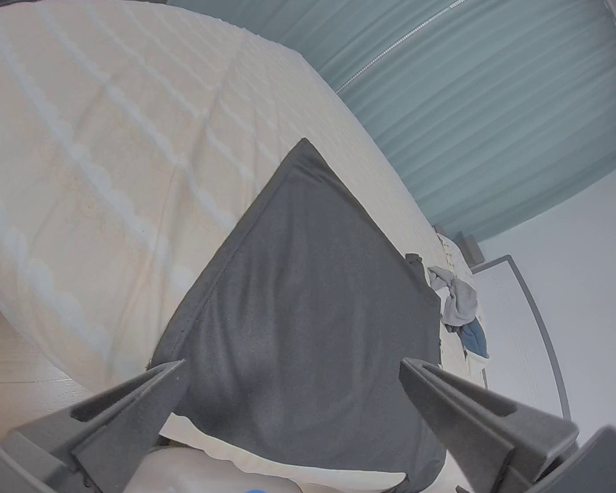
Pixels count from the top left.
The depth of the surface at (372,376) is 26.8 cm.
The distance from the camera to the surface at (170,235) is 15.9 cm.
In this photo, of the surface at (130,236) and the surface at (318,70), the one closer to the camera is the surface at (130,236).
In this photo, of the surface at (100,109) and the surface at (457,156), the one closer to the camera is the surface at (100,109).
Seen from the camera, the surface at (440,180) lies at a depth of 159.8 cm.
